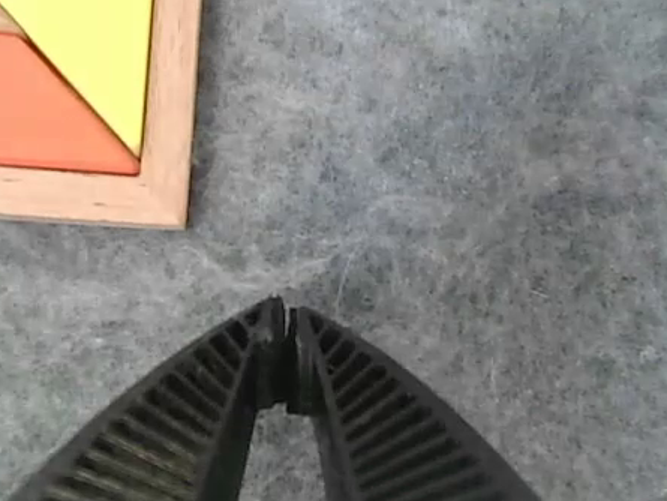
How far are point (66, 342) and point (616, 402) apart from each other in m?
0.12

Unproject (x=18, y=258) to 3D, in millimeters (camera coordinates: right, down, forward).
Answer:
(-61, 2, 132)

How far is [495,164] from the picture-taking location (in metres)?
0.15

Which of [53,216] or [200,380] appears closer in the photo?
[200,380]

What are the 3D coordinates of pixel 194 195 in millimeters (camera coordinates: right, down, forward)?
(-29, -11, 140)

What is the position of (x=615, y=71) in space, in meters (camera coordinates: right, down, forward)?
(0.067, -0.042, 0.161)

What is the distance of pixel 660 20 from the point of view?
0.17 meters

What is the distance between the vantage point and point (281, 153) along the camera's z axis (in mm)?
144

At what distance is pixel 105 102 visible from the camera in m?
0.13

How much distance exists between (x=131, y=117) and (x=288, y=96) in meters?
0.03

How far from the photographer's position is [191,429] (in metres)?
0.10

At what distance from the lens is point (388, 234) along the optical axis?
0.483 feet

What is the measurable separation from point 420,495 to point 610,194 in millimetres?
99

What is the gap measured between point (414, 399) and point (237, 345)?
0.113ft

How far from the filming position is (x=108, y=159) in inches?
5.20

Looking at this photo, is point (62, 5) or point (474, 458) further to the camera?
point (62, 5)

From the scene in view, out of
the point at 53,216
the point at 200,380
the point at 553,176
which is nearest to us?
the point at 200,380

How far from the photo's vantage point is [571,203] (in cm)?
15.6

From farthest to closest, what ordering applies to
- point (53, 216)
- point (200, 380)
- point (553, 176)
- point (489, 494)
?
point (553, 176)
point (53, 216)
point (200, 380)
point (489, 494)

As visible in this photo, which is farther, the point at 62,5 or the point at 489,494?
the point at 62,5

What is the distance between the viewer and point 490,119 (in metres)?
0.15

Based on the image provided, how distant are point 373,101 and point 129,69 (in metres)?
0.05

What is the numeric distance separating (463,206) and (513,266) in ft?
0.06
